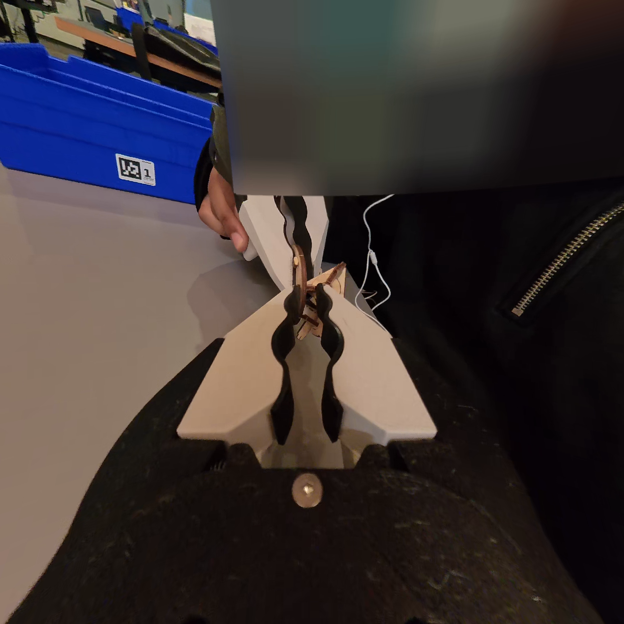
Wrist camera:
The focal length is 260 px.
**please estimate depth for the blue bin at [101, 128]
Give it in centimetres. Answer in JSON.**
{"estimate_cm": 29.2}

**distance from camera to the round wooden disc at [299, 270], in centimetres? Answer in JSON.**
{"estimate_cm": 15.4}

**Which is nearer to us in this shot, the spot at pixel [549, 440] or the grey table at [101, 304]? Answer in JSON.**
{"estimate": "spot at pixel [549, 440]"}

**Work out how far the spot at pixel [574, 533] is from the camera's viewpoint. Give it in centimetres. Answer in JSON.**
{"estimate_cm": 16.7}

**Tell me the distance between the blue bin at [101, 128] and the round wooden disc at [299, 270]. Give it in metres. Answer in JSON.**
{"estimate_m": 0.320}

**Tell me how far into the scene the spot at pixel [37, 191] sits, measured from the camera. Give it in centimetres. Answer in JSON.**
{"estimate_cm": 29.0}

